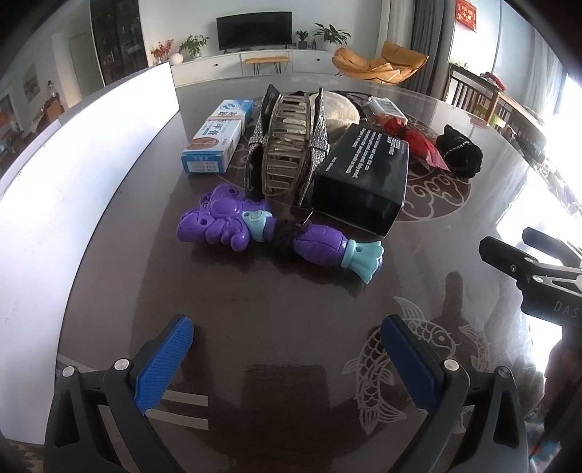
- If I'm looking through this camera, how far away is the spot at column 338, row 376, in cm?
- around 9.7 cm
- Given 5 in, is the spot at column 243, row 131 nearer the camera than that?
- no
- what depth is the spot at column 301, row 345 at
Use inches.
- around 4.2 in
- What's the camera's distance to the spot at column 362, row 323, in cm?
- around 11.2 cm
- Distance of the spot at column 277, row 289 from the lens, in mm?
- around 124 mm
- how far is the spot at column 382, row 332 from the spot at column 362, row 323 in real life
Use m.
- around 0.013 m
